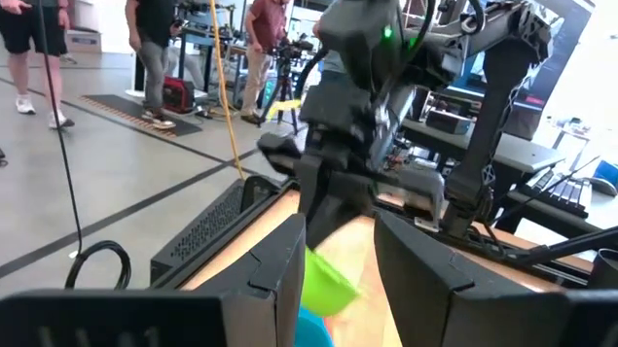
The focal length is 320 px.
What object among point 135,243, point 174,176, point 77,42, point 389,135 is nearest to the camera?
point 389,135

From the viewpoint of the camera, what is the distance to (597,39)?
99.25 inches

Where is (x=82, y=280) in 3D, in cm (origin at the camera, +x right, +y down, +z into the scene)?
(-93.8, 44.3, 129.1)

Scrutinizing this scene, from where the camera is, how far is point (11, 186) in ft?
6.03

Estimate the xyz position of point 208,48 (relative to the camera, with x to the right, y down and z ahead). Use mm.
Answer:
(-1273, -1597, 4016)

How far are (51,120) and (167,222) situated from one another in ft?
6.43

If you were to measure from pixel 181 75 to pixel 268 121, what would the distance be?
4.092ft

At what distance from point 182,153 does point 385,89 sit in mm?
2829

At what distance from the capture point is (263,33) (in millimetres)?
3601

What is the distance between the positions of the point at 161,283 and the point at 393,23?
0.36 metres

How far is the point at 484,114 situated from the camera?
0.55 m

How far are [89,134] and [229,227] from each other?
2.89 meters

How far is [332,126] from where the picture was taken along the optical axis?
0.24m

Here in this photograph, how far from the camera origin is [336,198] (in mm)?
271

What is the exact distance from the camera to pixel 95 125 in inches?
115.49

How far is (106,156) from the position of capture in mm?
2451

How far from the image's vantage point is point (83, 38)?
14.765ft

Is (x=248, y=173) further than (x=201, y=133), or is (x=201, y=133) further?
(x=201, y=133)

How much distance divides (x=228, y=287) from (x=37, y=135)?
3289mm

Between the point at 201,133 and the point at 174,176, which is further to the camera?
the point at 201,133

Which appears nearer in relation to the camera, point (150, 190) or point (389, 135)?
point (389, 135)

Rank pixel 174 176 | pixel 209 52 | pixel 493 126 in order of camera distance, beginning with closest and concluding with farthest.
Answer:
pixel 493 126 → pixel 174 176 → pixel 209 52

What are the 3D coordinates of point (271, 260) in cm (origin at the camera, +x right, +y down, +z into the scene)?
(-0.9, 2.0, 7.1)
